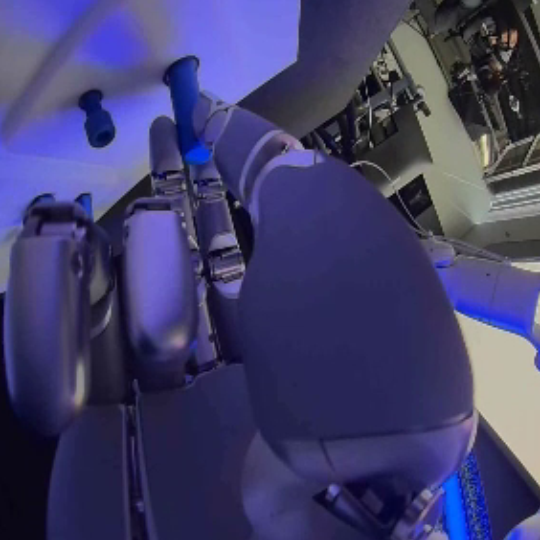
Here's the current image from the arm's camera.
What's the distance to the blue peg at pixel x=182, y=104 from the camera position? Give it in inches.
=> About 4.4 in.
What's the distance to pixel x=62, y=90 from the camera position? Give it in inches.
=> About 2.9 in.
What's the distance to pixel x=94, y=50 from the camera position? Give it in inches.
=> About 2.7 in.
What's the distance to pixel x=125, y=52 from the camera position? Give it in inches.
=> About 3.2 in.
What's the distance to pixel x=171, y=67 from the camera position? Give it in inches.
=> About 4.2 in.
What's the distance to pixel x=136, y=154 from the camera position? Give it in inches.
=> About 6.8 in.
